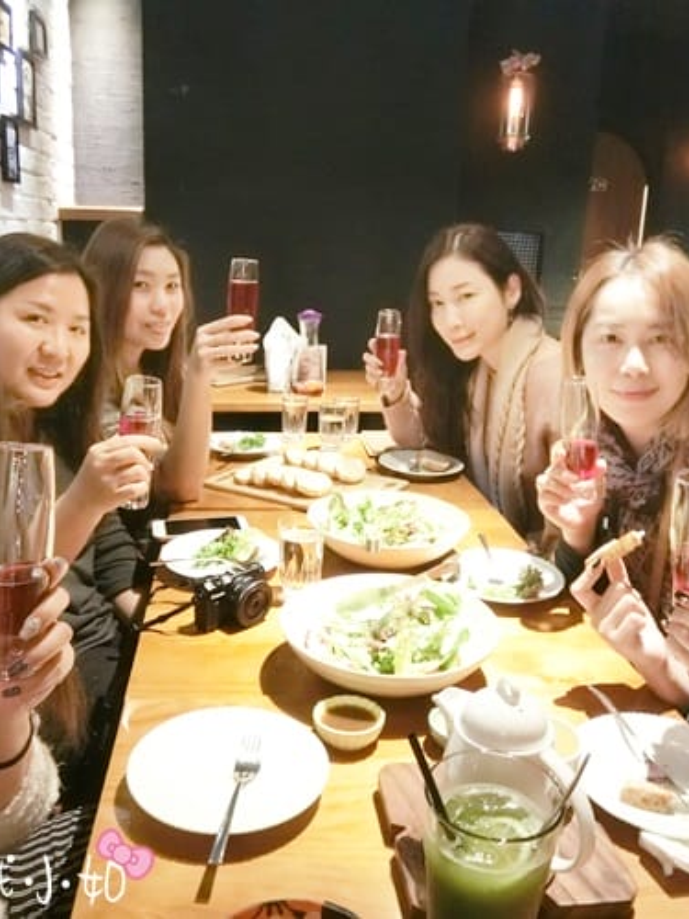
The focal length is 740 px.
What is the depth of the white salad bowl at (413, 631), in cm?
95.1
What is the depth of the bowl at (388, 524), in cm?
128.2
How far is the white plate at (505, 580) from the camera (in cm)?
117.8
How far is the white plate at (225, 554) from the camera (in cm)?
121.0
